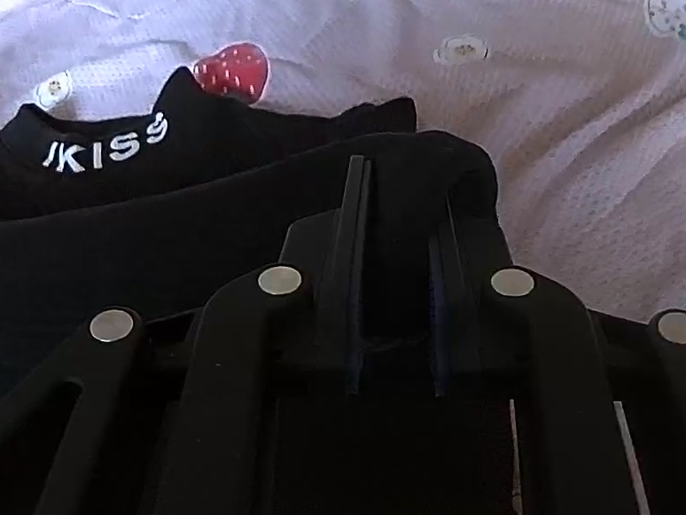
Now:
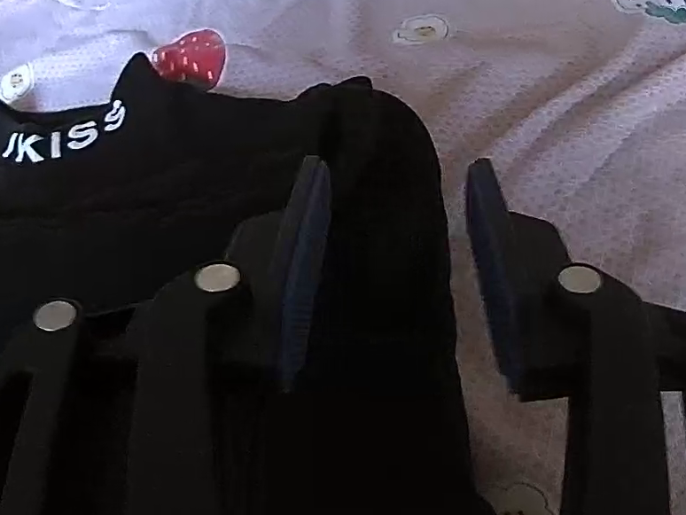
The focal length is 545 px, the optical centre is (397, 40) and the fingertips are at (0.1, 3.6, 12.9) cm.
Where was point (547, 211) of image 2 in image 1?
[580, 231]
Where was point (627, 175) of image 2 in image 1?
[658, 197]
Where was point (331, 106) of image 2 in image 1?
[375, 126]
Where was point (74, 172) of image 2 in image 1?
[117, 183]
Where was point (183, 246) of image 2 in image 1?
[230, 262]
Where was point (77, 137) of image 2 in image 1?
[119, 149]
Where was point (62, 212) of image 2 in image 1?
[106, 219]
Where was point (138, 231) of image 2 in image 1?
[186, 246]
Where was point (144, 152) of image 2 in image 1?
[187, 164]
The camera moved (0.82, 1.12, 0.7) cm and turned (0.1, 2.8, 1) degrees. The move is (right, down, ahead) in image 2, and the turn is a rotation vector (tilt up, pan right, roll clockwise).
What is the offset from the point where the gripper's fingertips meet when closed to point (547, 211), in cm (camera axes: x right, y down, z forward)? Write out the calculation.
Match in image 1: (580, 231)
Lens distortion: too large to triangulate
Depth by eye: about 21.7 cm
Right of the camera: about 6.4 cm
Down from the camera: about 7.3 cm
Offset = (right, down, depth) - fingertips = (6.4, 7.3, 21.7) - (0.1, 3.6, 12.9) = (6.3, 3.7, 8.8) cm
Would closing now pinch that exact spot? no
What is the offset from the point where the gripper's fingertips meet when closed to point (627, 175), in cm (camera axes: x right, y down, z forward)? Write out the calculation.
Match in image 1: (658, 197)
Lens distortion: too large to triangulate
Depth by eye: about 22.2 cm
Right of the camera: about 10.3 cm
Down from the camera: about 6.0 cm
Offset = (right, down, depth) - fingertips = (10.3, 6.0, 22.2) - (0.1, 3.6, 12.9) = (10.2, 2.4, 9.3) cm
Would closing now pinch that exact spot? no
